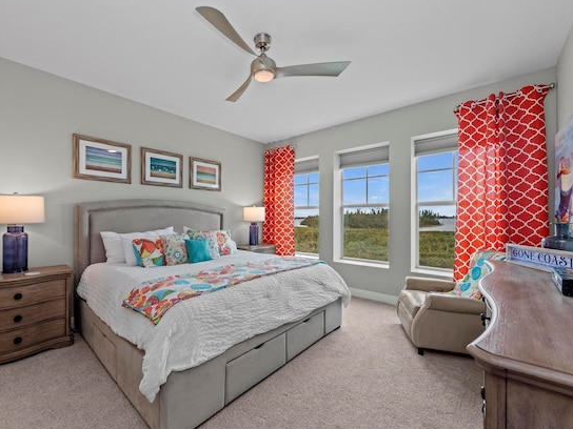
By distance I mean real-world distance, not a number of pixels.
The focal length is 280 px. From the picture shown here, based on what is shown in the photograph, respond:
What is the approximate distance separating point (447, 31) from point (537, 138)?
5.04 feet

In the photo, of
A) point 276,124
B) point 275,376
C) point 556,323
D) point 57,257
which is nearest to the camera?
point 556,323

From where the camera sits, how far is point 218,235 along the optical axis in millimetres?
3754

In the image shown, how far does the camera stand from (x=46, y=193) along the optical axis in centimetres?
280

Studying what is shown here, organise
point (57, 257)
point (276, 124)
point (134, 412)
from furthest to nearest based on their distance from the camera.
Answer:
point (276, 124) → point (57, 257) → point (134, 412)

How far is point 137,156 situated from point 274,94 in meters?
1.95

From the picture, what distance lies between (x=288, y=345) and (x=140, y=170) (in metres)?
2.85

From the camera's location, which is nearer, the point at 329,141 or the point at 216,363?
the point at 216,363

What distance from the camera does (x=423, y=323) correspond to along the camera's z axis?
2.62 meters

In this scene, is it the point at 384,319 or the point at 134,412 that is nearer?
the point at 134,412

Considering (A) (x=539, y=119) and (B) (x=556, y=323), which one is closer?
(B) (x=556, y=323)

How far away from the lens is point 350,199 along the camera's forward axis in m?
4.77

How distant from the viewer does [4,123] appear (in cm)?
253

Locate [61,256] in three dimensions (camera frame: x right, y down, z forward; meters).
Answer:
(-2.47, 0.45, 2.90)

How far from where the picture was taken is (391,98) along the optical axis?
142 inches

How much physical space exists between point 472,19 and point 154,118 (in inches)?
141

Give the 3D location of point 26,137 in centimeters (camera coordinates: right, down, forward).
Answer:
(-265, -79, 266)

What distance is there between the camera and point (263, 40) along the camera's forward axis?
7.40 feet

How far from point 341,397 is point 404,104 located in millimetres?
3502

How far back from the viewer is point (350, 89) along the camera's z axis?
3342 millimetres

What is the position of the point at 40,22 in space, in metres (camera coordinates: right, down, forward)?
(-1.94, -1.51, 2.05)

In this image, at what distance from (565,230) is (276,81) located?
2.83 metres

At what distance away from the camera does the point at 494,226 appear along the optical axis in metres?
3.15
